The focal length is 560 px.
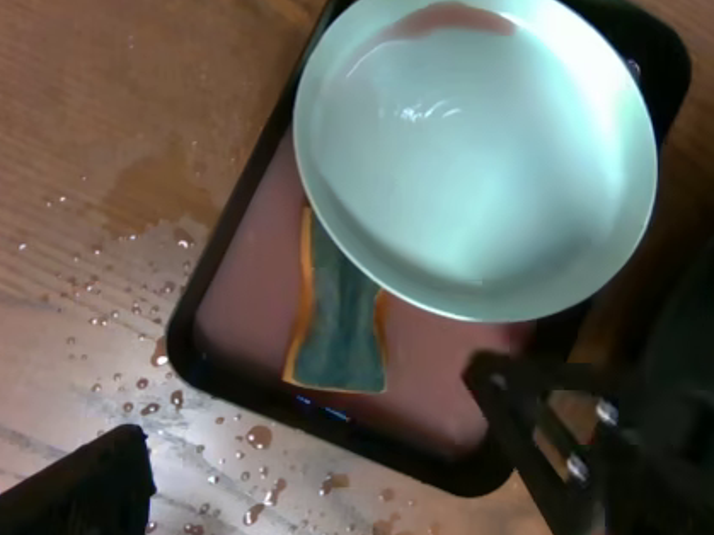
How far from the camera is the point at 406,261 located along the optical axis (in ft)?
0.923

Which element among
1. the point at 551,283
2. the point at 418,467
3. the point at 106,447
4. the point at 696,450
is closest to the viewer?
the point at 106,447

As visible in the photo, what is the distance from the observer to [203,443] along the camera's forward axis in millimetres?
299

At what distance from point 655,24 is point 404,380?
0.801ft

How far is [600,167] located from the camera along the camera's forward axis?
28.7 cm

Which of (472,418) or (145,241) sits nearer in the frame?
(145,241)

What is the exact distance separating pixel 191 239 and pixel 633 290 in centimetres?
26.1

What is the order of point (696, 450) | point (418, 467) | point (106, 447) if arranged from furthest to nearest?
1. point (418, 467)
2. point (696, 450)
3. point (106, 447)

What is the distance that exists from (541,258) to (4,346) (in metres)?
0.277

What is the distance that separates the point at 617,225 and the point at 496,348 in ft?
0.312

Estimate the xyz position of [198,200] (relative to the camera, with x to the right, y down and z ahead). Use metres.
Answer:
(-0.082, -0.035, 0.292)

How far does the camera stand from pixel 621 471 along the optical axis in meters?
0.088

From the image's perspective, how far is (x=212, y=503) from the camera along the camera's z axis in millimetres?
302

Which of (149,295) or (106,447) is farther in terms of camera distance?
(149,295)

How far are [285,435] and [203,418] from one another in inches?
1.76

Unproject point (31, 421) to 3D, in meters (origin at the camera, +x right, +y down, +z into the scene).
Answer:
(-0.165, 0.078, 0.286)

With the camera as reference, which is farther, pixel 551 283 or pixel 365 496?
pixel 365 496

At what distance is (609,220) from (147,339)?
0.247 m

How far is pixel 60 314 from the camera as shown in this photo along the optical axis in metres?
0.285

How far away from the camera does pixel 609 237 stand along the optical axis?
0.277 m

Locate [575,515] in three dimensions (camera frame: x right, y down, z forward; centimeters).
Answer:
(7.2, 8.1, 17.9)

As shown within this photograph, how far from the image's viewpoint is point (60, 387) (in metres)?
0.287

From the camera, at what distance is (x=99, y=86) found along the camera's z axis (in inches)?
11.07
